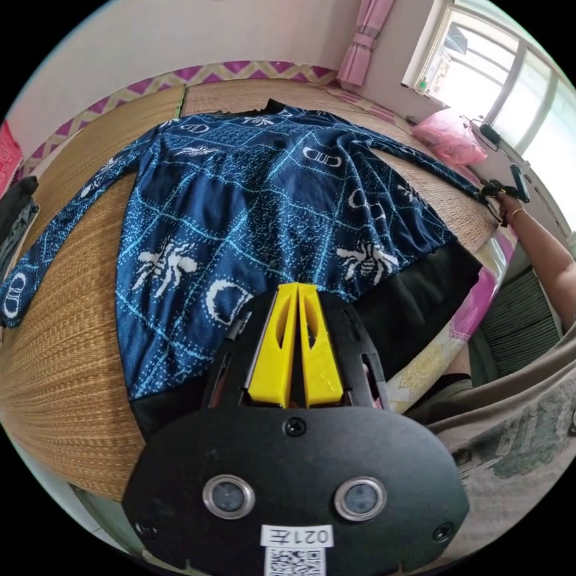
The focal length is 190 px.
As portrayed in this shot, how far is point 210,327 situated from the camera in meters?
0.161

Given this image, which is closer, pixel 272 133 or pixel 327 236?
pixel 327 236

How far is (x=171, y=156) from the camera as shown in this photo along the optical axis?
0.265m

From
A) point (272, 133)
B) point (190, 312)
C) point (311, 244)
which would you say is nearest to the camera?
point (190, 312)

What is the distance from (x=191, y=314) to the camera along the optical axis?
0.164m

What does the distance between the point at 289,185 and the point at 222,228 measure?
0.447 feet

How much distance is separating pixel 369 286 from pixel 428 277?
112mm

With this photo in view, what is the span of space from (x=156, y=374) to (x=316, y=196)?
0.307 m

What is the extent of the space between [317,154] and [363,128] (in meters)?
0.359

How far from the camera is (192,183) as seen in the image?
0.786 ft

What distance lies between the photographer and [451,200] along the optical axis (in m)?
0.385

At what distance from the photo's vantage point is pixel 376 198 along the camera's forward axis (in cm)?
28.5

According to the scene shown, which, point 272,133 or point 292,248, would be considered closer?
point 292,248

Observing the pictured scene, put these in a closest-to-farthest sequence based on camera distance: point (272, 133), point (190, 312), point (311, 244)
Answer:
point (190, 312) → point (311, 244) → point (272, 133)

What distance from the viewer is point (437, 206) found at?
347 mm

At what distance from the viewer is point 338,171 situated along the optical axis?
0.309 m

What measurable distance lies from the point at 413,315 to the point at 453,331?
0.309 ft

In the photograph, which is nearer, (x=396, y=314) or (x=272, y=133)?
(x=396, y=314)

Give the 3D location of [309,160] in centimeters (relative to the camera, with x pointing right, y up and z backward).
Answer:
(3.8, 24.7, -31.4)

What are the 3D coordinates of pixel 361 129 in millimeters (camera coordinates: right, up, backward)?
(239, 533, -462)

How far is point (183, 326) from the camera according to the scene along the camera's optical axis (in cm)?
15.8

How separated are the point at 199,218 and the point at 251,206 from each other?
0.073 m

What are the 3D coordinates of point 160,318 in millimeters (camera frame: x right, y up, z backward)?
(-124, -30, -159)
